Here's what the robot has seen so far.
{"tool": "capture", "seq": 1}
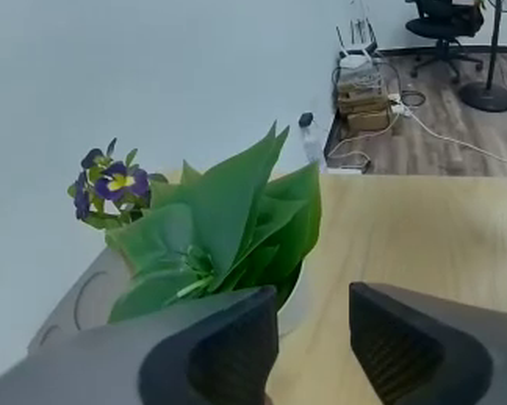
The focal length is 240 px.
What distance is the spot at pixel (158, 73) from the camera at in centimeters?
44.1
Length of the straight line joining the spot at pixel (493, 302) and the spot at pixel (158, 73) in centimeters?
62.5
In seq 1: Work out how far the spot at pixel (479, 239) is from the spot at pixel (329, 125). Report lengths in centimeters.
135.5
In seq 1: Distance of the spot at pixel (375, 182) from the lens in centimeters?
27.0
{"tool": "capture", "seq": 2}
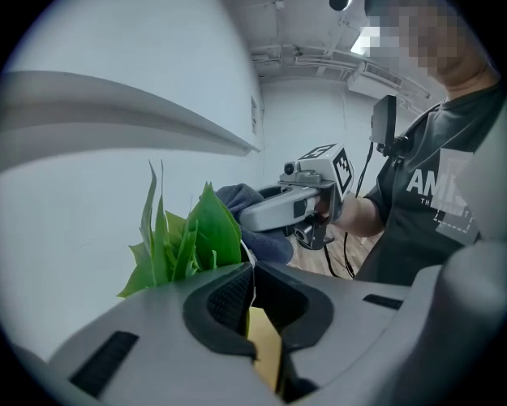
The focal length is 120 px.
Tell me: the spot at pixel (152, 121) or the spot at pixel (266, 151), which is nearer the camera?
spot at pixel (152, 121)
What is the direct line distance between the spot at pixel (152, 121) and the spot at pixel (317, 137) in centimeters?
259.5
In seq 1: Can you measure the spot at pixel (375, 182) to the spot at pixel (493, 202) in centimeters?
14.7
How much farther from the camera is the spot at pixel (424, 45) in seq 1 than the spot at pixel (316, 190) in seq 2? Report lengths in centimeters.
143.4
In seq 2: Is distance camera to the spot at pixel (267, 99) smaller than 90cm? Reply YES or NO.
NO
